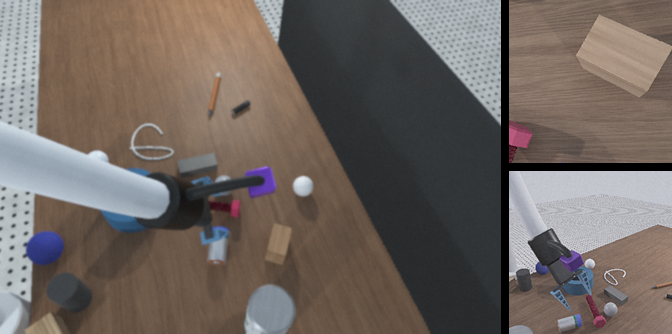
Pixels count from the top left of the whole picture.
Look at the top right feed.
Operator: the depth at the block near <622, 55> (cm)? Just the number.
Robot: 18.6
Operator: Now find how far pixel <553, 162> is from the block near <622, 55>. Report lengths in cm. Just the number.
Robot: 11.0
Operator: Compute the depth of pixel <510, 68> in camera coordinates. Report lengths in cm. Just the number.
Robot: 24.0
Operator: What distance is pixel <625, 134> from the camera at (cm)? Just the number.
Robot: 22.6
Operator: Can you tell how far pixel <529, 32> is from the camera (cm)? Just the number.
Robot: 24.4
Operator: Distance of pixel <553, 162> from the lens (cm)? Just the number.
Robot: 22.5
